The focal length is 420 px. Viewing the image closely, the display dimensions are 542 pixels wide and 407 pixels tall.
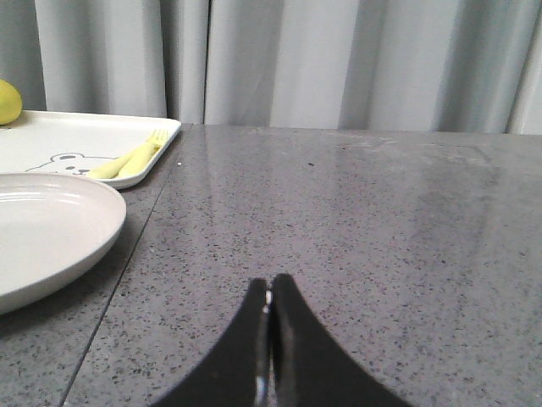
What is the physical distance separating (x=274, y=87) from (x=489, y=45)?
14.17 inches

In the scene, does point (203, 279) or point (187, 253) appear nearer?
point (203, 279)

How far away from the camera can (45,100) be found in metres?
0.701

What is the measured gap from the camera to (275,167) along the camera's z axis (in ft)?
1.699

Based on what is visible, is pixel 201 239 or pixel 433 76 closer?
pixel 201 239

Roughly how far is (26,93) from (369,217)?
600 millimetres

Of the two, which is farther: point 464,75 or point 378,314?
point 464,75

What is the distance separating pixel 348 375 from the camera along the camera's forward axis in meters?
0.068

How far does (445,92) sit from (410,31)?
12.4cm

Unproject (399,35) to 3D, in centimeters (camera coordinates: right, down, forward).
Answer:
(21.0, -25.4, 67.6)

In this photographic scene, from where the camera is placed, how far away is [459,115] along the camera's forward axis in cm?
74.8

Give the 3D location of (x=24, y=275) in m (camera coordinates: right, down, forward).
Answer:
(-0.166, 0.055, 0.286)

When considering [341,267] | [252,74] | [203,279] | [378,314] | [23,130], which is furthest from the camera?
[252,74]

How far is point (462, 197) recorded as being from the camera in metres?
0.457

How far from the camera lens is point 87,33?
661 millimetres

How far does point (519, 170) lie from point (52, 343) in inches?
22.50

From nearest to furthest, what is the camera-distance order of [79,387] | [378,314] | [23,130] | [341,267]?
1. [79,387]
2. [378,314]
3. [341,267]
4. [23,130]

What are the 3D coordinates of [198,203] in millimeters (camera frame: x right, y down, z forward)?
(-69, 9, 408)

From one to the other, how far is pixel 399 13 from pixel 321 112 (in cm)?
19.2

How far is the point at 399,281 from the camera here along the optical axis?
11.94 inches

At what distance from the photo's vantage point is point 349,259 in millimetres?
326

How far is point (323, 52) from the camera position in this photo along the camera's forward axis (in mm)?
676

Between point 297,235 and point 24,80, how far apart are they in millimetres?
575
